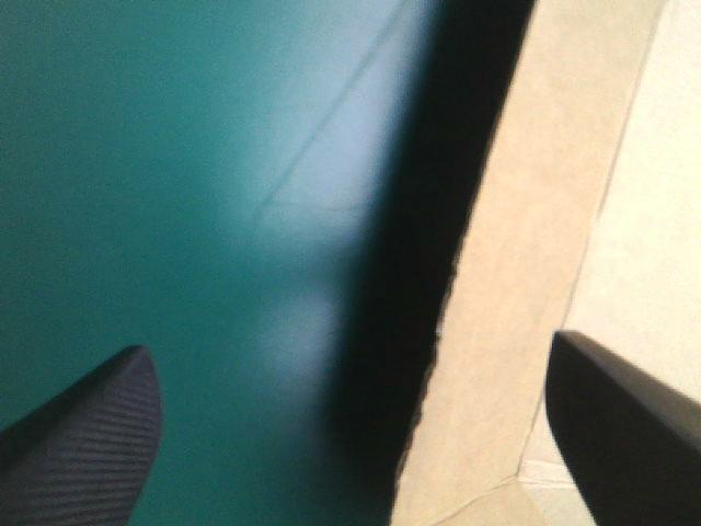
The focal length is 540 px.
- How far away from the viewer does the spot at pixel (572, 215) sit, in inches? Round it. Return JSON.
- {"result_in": 8}
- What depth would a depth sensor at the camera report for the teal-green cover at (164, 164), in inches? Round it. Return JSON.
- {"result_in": 7}
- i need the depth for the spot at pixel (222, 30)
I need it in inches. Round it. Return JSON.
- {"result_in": 7}
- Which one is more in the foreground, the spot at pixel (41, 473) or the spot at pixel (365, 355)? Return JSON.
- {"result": "spot at pixel (41, 473)"}
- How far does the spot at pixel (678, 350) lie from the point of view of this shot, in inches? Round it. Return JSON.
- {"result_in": 10}
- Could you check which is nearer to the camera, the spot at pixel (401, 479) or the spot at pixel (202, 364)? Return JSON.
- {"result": "spot at pixel (401, 479)"}
